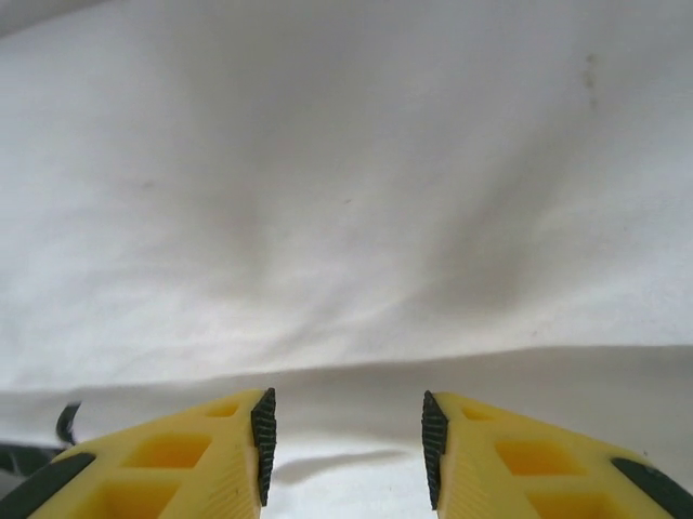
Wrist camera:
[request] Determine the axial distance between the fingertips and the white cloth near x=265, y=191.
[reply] approx. 2.7 centimetres
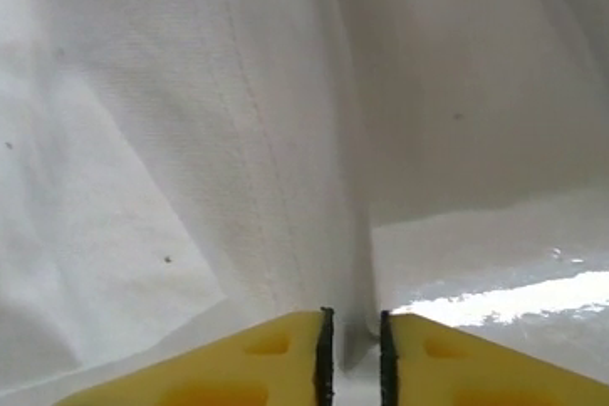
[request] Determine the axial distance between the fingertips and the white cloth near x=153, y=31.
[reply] approx. 5.2 centimetres
